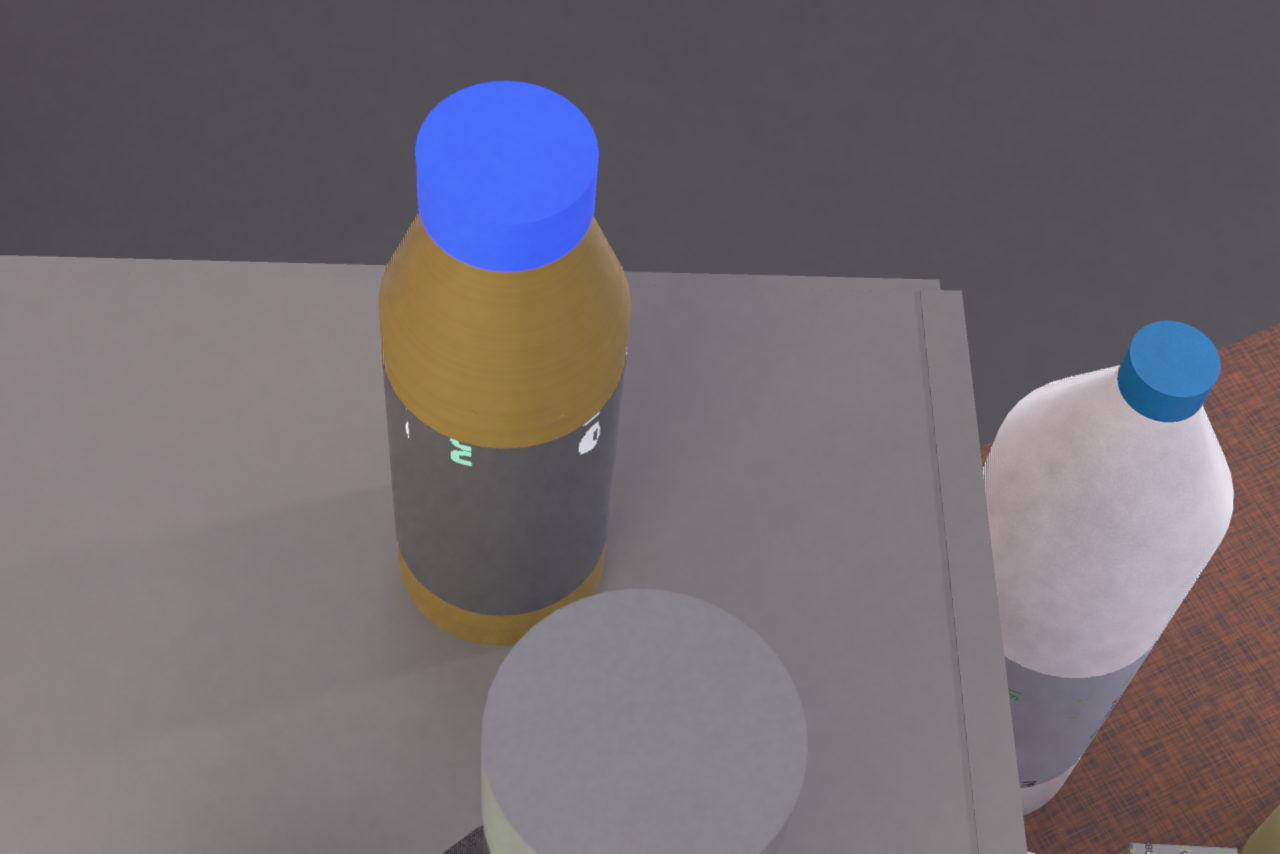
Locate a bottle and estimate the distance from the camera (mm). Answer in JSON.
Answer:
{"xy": [1099, 536], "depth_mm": 707}

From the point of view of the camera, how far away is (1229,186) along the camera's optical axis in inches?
74.74

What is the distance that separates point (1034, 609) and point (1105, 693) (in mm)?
78

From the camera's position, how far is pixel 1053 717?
2.672 ft

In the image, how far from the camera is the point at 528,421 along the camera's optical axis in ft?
1.20

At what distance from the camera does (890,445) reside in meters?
0.48

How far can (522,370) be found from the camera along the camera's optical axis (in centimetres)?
35.6

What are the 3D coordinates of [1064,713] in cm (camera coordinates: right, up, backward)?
(16.8, -11.4, -81.2)

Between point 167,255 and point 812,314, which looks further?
point 167,255

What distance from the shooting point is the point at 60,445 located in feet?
1.52

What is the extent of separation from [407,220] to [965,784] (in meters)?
1.43

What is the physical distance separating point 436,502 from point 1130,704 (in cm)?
62.3

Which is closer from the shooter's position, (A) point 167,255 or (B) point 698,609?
(B) point 698,609

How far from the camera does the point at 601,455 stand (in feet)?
1.30

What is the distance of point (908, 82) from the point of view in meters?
1.94

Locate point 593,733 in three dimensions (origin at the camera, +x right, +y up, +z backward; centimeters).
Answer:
(-0.4, -2.8, -18.7)

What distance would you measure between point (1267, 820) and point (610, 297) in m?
0.63

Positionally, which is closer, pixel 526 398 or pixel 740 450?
pixel 526 398
